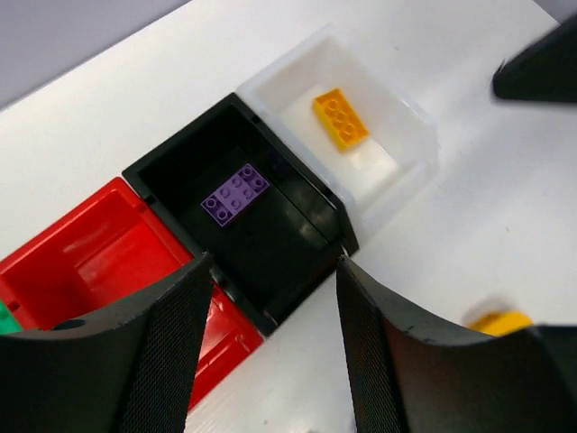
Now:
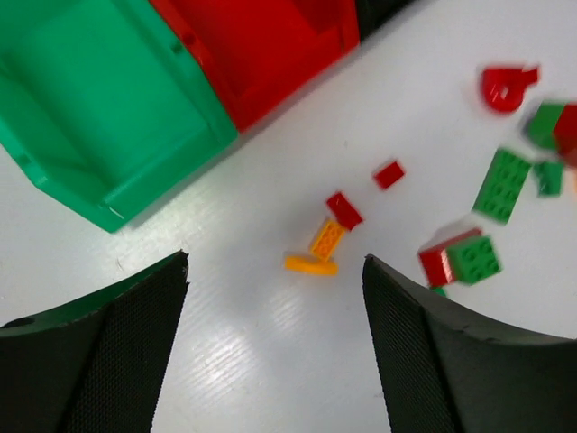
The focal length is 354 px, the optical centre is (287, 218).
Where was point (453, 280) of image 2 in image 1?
out of view
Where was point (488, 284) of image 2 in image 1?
out of view
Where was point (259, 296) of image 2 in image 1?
out of view
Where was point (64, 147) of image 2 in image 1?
out of view
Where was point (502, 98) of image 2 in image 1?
hidden
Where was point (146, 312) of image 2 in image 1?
on the gripper
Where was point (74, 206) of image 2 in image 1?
out of view
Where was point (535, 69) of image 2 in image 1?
hidden
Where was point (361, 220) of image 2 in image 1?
out of view
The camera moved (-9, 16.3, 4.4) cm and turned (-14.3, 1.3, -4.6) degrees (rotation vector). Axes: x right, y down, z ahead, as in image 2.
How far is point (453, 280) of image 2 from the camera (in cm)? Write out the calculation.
Same point in image 1: out of view, so can't triangulate
Depth: about 29.8 cm
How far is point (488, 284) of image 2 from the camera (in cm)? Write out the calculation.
Same point in image 1: out of view, so can't triangulate
Depth: about 32.3 cm
